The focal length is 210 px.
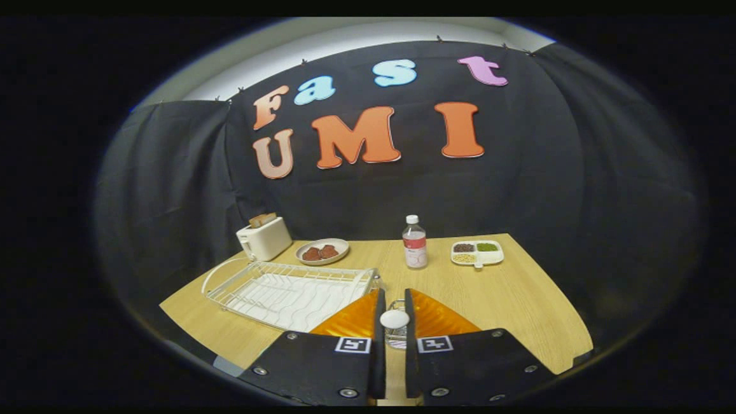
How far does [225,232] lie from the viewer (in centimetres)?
101.3

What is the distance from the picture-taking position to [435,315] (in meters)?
0.093

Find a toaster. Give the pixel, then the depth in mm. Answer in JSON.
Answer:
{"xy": [264, 237], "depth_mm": 696}

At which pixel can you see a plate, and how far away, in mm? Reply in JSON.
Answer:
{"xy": [322, 251], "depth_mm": 718}

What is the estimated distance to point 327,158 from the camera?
809 mm

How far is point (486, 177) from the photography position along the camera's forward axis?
0.652m

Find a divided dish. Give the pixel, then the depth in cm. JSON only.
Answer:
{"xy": [477, 252], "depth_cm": 55.4}

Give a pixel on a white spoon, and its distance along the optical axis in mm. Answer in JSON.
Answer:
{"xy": [394, 318], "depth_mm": 94}

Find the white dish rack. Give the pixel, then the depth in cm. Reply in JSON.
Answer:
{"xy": [287, 291], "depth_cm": 49.5}

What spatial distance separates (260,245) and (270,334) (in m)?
0.419

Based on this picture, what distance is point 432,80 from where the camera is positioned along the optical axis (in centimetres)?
60.2

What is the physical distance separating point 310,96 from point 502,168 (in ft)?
2.736

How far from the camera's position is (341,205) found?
2.783 ft

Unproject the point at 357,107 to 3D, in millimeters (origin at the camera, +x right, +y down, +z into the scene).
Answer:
(-50, -439, 714)

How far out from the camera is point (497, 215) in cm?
67.4

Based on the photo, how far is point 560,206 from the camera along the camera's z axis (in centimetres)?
56.4

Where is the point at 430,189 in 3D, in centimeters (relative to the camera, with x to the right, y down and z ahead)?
(22.6, -7.3, 72.6)

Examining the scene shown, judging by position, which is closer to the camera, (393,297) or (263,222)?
(393,297)

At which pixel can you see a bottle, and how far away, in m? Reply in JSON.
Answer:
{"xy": [414, 242], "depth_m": 0.523}

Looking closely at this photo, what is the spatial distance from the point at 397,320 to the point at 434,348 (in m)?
0.035

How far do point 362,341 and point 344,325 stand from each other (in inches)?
0.89

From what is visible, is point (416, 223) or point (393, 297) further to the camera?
point (416, 223)

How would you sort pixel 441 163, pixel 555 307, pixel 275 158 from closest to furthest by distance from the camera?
pixel 555 307
pixel 441 163
pixel 275 158
